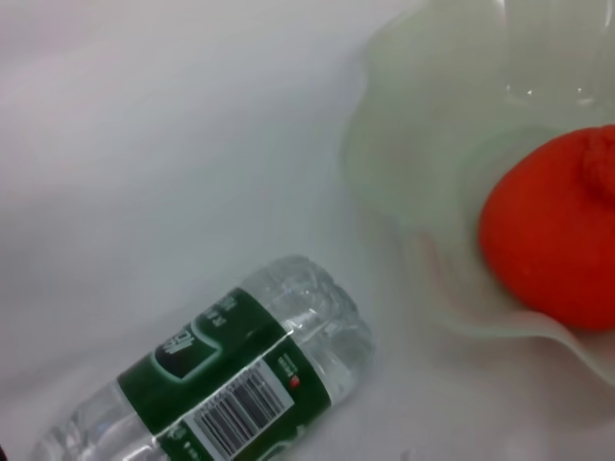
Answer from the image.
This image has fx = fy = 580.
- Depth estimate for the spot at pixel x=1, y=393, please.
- Depth: 247 millimeters.
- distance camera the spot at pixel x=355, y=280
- About 273 millimeters from the camera.
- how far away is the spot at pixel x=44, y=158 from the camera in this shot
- Its depth is about 310 millimeters.
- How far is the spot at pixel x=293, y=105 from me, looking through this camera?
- Maybe 329 millimeters.
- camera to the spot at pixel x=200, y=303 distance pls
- Roughly 268 millimeters from the viewpoint.
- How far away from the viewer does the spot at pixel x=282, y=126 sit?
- That's 321 millimeters.
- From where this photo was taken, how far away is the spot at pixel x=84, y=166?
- Roughly 307 millimeters.
